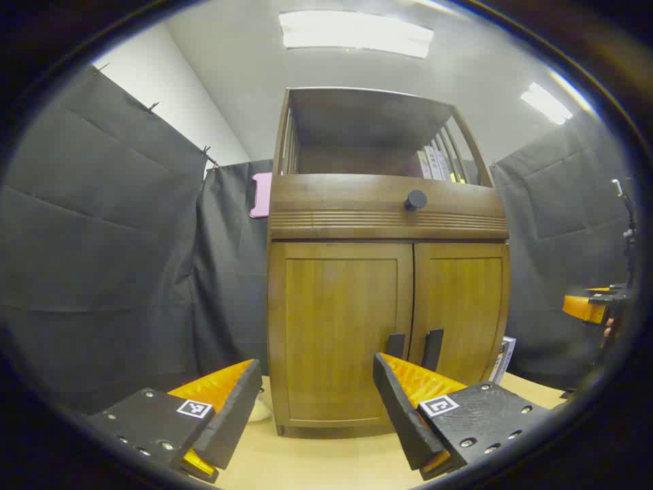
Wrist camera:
Find the distance between the cabinet at column 388, row 299 and the camera. Round it. Reply in plain English.

Along the camera's viewing axis, the cabinet at column 388, row 299 is 0.42 m out.

How much is the distance from point column 157, row 186 to point column 306, row 122? Round it. Reply in plain English.

Point column 306, row 122 lies at a distance from point column 157, row 186 of about 0.86 m.

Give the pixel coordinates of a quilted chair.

No quilted chair in view, so I can't say.

